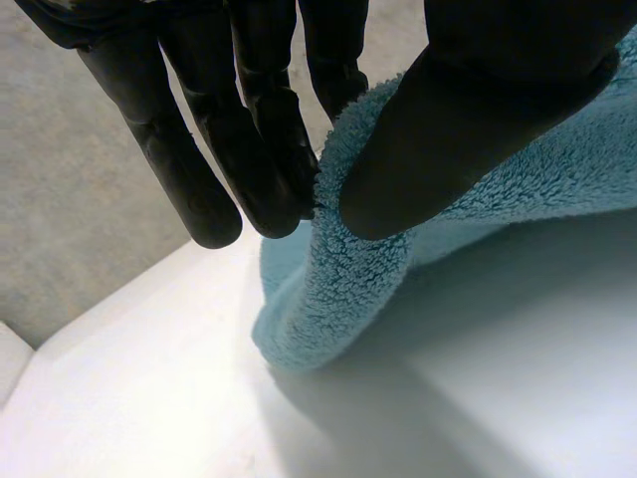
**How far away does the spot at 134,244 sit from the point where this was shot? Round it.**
About 0.71 metres.

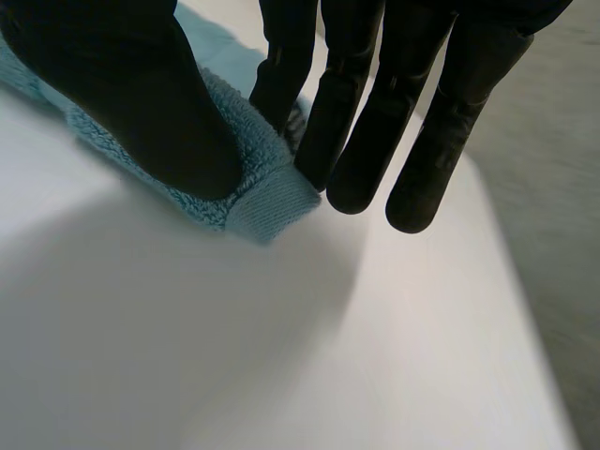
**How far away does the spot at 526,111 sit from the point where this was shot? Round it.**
About 0.55 metres.

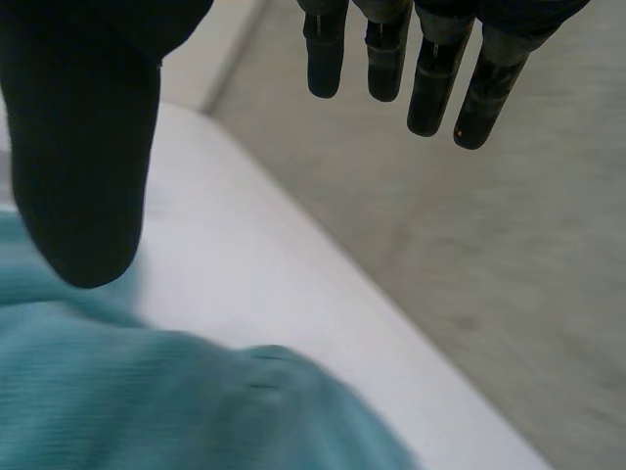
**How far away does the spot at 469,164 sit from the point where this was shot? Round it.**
About 0.63 metres.

